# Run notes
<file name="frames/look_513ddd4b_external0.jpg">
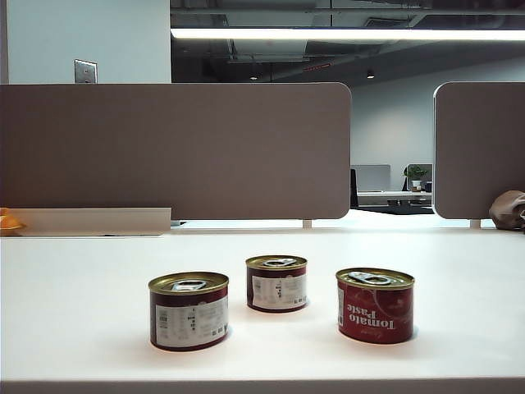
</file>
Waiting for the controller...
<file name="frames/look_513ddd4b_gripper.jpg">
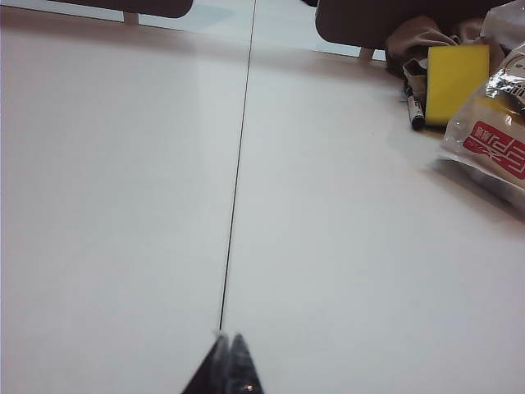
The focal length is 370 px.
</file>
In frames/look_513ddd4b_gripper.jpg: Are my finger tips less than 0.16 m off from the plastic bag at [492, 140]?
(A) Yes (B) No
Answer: (B)
